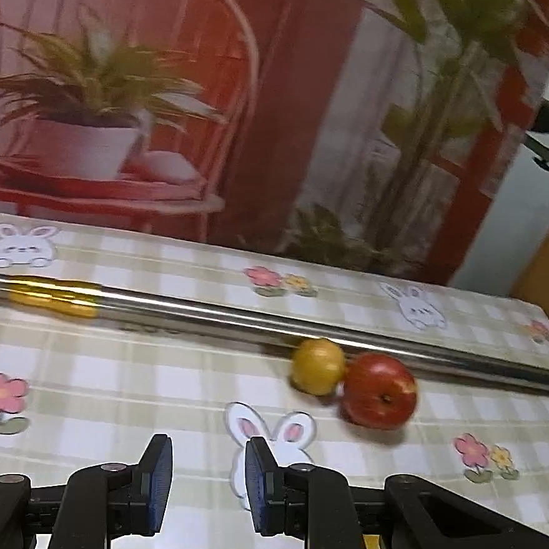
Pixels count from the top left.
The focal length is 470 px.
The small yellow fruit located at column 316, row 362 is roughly 4 cm across.
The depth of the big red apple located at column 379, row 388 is 34 cm.
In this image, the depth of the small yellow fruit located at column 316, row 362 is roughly 37 cm.
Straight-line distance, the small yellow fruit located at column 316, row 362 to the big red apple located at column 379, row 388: 6 cm.
